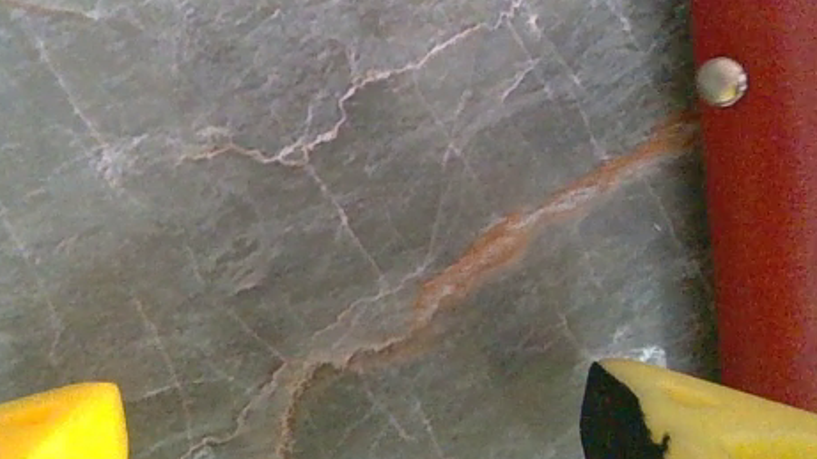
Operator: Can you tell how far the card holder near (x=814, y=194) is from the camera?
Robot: From the lens, the card holder near (x=814, y=194) is about 8.9 centimeters away.
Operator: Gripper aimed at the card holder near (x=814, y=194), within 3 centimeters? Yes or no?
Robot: No.
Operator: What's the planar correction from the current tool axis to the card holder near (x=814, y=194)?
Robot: Aligning the claw with the card holder near (x=814, y=194) in the gripper frame takes 5.9 centimeters to the right and 2.7 centimeters up.
